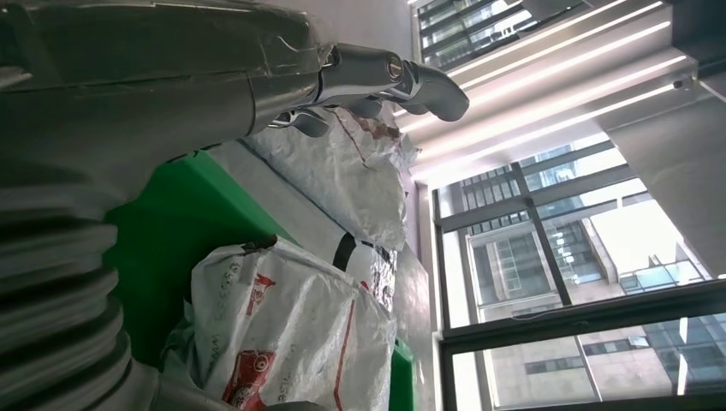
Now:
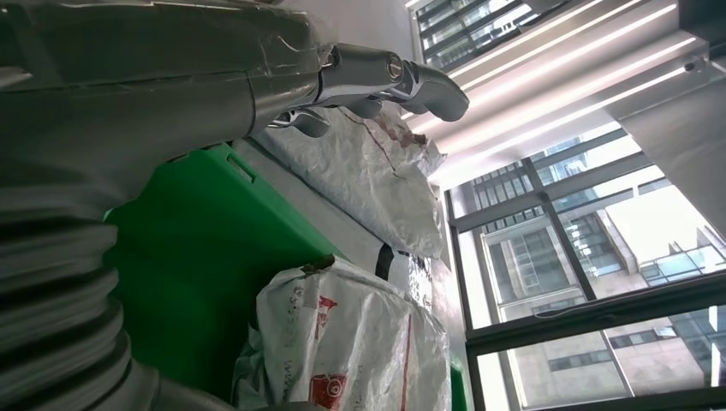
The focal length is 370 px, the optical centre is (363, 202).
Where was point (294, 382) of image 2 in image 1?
[220, 355]
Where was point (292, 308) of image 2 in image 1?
[225, 283]
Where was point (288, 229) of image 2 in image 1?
[230, 205]
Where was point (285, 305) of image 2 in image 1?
[219, 279]
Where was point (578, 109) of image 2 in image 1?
[568, 117]
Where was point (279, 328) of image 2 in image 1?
[211, 302]
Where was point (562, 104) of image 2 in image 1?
[554, 111]
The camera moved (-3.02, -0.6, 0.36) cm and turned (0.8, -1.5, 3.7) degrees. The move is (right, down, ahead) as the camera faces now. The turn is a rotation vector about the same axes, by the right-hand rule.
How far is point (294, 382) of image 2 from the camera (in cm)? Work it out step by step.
Match in image 1: (220, 355)
Lens distortion: small
With the camera's turn undone = (220, 355) rotated by (-0.8, 1.5, -3.7) degrees = (240, 368)
Disparity in x = 240 - 294 = -54 px
Pixels from centre = 240 - 363 = -123 px
Depth = (focal length × move right - pixels from centre × move ahead) / disparity = (370 × (-3.02) - (-123) × 0.36) / (-54) = (-1117.4 - (-44.28)) / (-54) = -1073.12 / (-54) = 19.9 cm
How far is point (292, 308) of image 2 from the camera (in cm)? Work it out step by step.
Match in image 1: (225, 283)
Lens distortion: small
With the camera's turn undone = (225, 283) rotated by (-0.8, 1.5, -3.7) degrees = (241, 296)
Disparity in x = 241 - 292 = -51 px
Pixels from centre = 241 - 363 = -122 px
Depth = (focal length × move right - pixels from centre × move ahead) / disparity = (370 × (-3.02) - (-122) × 0.36) / (-51) = (-1117.4 - (-43.92)) / (-51) = -1073.48 / (-51) = 21.0 cm
